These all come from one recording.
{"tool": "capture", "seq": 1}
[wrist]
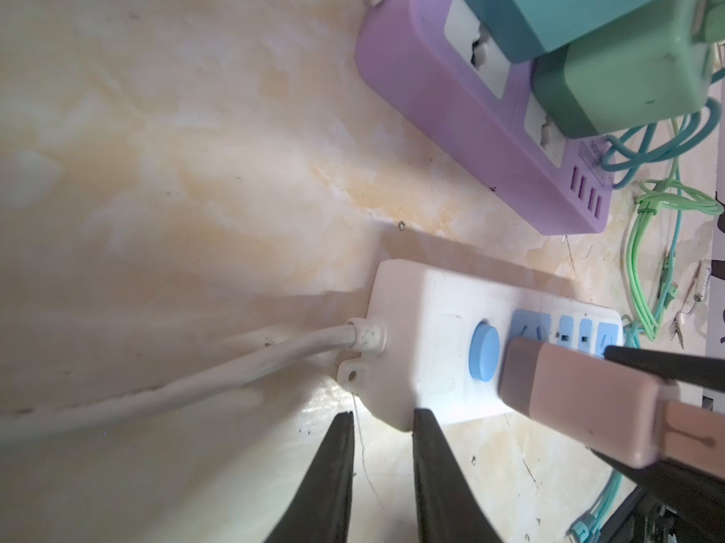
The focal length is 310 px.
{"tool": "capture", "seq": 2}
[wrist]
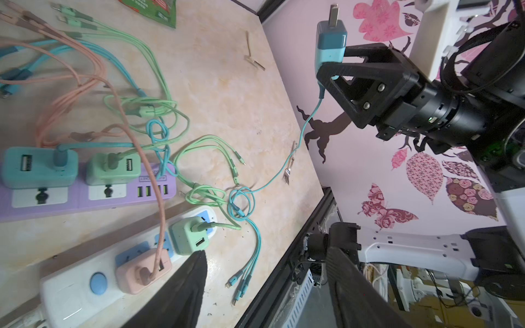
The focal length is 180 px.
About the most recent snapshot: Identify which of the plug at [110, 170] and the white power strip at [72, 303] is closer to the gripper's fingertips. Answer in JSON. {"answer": "plug"}
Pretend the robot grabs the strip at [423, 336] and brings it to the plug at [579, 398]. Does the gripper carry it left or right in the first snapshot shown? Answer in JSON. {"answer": "right"}
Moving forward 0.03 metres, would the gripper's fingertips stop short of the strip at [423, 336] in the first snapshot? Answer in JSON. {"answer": false}
